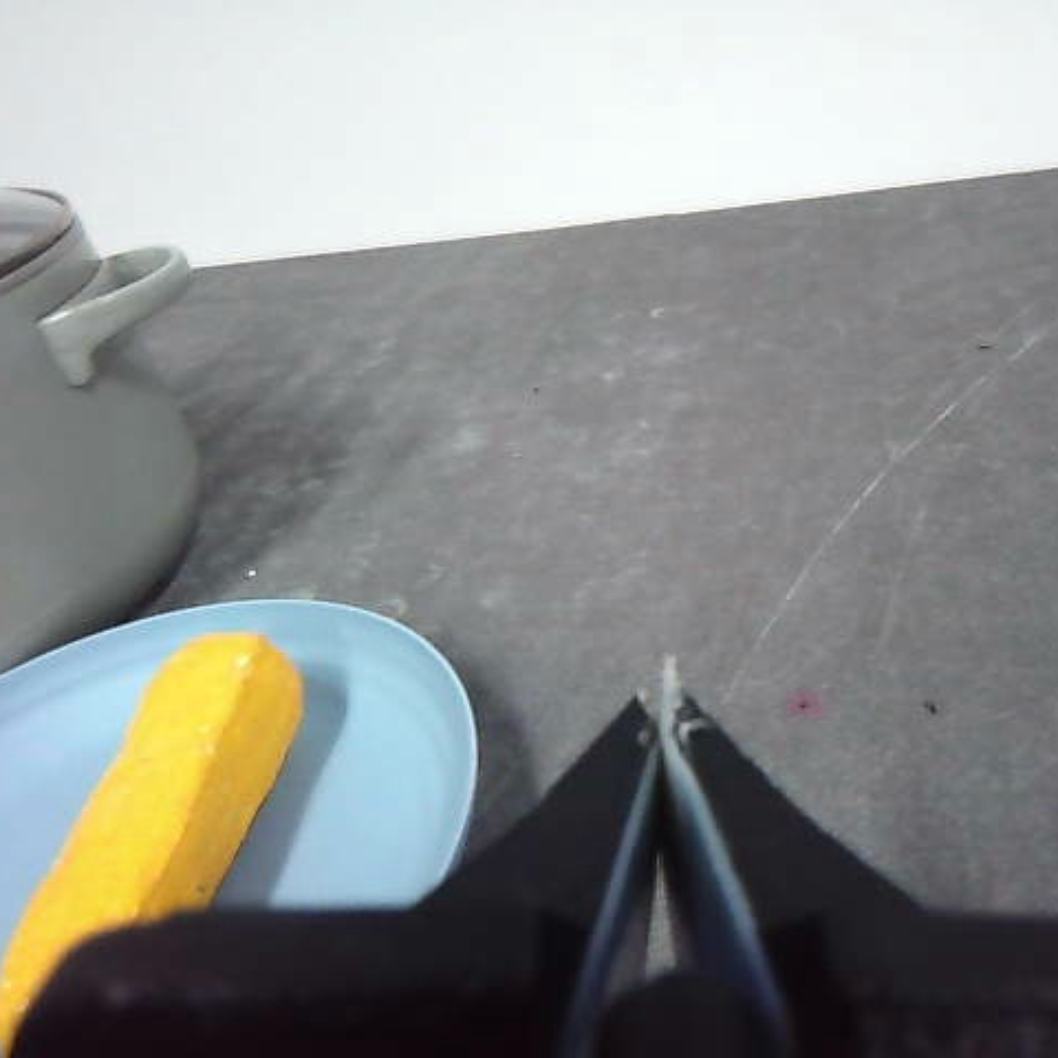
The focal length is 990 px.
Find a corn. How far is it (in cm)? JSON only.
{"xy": [164, 805], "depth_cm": 24.8}
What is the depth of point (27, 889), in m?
0.27
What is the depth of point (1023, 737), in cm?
27.8
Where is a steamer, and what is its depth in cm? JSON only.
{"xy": [40, 488], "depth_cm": 32.6}
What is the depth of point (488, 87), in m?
0.71
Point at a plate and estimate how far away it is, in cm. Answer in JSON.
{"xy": [393, 752], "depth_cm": 29.9}
